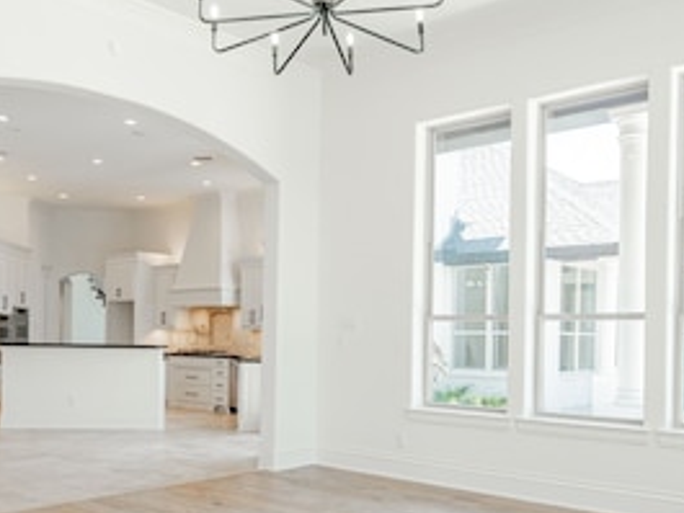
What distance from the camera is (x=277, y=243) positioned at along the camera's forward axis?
263 inches

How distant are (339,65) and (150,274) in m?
6.97

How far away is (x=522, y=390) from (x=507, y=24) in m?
2.67

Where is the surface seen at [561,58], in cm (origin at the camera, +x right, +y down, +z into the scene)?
(154, -137, 564)

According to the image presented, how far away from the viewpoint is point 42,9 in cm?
517

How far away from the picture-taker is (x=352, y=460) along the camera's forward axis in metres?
6.50

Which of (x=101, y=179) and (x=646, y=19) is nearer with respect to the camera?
(x=646, y=19)

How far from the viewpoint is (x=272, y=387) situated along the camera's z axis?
21.4ft

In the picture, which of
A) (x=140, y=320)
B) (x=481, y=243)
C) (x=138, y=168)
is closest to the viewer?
(x=481, y=243)

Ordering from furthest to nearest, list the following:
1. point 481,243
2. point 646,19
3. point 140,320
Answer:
point 140,320, point 481,243, point 646,19

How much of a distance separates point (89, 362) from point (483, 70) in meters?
5.91

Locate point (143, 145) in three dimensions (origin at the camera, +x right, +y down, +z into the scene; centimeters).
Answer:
(-230, -125, 927)

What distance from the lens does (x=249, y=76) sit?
654 centimetres

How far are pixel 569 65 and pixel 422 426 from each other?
2.88 metres

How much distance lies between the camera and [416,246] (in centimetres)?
631

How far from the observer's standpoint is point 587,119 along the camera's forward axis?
5.65 meters

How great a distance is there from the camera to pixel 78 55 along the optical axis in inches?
210

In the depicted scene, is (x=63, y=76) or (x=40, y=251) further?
(x=40, y=251)

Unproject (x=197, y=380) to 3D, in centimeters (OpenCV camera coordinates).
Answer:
(-219, 191, 1173)

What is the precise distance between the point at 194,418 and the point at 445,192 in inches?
228

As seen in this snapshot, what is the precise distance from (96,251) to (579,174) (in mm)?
9674

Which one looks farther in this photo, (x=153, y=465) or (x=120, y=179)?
(x=120, y=179)

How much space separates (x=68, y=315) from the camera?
41.9 feet
